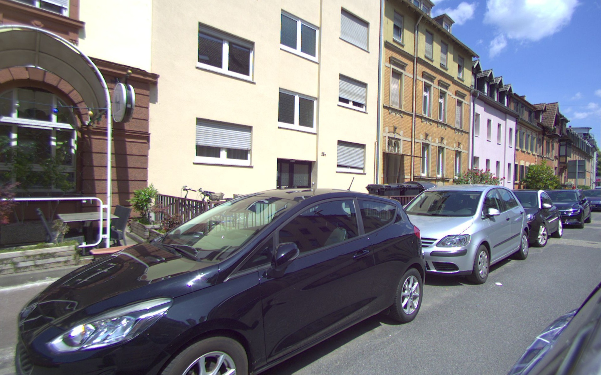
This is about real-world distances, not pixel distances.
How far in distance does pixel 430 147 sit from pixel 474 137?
6.42 metres

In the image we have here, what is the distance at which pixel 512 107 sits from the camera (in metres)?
26.6

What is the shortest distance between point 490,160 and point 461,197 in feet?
68.9

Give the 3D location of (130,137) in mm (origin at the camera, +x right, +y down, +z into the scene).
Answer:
(-4207, -1147, 7877)

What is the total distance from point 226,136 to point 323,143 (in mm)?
4235

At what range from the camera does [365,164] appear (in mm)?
14387

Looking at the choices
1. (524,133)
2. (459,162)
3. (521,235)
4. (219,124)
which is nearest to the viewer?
(521,235)

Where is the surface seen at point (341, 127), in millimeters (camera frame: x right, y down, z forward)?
(1891, -2312, 13182)

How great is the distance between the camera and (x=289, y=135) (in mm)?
11523

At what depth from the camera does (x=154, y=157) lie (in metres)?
8.41

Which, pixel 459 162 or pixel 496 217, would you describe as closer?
pixel 496 217

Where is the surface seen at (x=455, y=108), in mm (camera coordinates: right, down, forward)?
(10460, -4747, 20439)

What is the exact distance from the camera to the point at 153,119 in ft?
27.5

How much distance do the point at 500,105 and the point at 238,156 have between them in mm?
24848

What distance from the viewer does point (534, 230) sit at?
25.8ft

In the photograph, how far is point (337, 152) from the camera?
13110 mm

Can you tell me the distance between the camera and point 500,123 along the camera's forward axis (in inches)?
1051

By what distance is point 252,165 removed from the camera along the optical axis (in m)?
10.4

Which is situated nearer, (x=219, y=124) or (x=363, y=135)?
(x=219, y=124)

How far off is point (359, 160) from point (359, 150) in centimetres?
42

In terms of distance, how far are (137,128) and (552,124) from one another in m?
43.9

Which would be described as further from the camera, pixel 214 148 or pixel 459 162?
pixel 459 162

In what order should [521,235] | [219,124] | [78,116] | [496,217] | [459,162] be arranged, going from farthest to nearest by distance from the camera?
[459,162] → [219,124] → [78,116] → [521,235] → [496,217]
